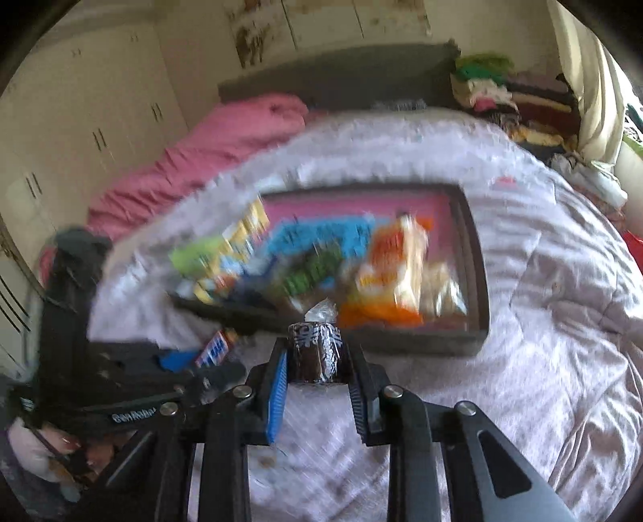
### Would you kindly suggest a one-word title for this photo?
Snacktime

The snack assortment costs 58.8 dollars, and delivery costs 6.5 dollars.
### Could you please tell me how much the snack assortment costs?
The snack assortment costs 58.8 dollars.

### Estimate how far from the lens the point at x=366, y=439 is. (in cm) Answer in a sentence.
The estimated depth of the point at x=366, y=439 from the camera is 6 centimetres.

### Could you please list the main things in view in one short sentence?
A gripper holding a small dark-wrapped item, a tray of packaged snacks, a bed, a pink blanket, white cupboards and a pile of folded fabric are in view.

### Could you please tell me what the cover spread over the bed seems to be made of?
It seems to be made of soft, quilted fabric.

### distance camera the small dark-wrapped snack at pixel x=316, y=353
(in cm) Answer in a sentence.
Seen from the camera, the small dark-wrapped snack at pixel x=316, y=353 lies at a depth of 11 centimetres.

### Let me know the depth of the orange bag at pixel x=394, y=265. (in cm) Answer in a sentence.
Measured from the camera, the orange bag at pixel x=394, y=265 is 15 centimetres away.

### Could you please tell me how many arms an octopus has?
Eight arms

